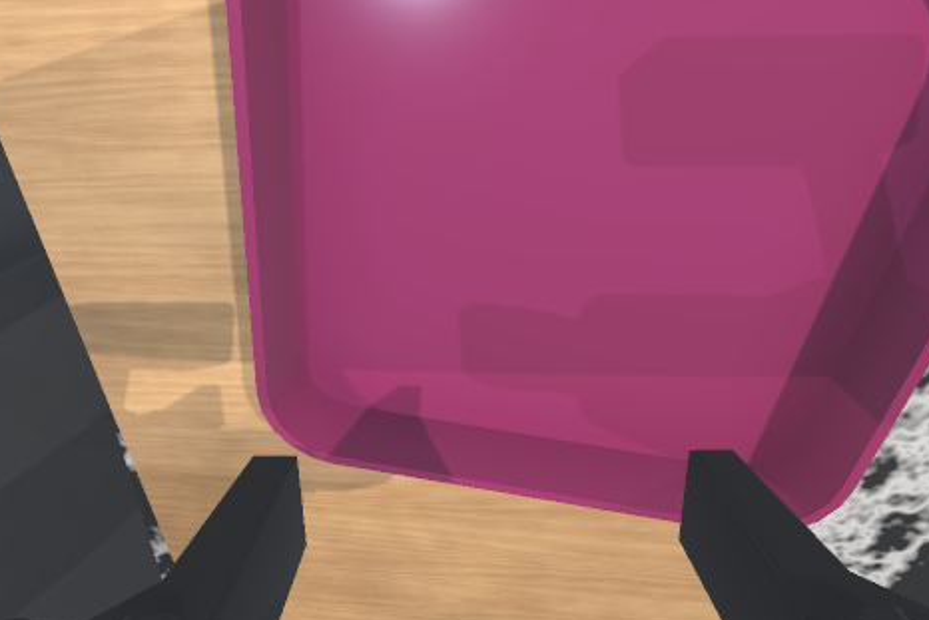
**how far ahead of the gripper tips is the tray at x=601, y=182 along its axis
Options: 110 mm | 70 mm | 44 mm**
110 mm

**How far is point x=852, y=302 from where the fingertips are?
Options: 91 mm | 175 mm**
175 mm

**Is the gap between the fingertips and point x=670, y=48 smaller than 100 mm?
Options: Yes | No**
No

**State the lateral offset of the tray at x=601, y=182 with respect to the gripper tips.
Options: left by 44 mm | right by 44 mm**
right by 44 mm

